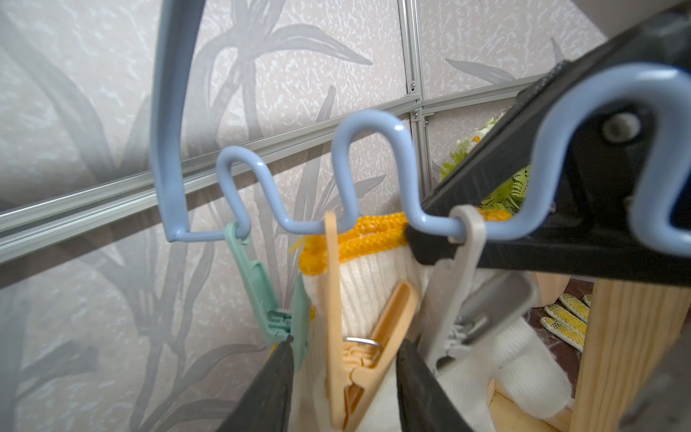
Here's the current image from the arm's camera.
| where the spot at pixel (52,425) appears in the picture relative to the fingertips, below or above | below |
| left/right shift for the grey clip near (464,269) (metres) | 0.039 right |
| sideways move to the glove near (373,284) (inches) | 0.4 right |
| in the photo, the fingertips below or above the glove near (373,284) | below |
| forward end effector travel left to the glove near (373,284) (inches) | 0.4 |
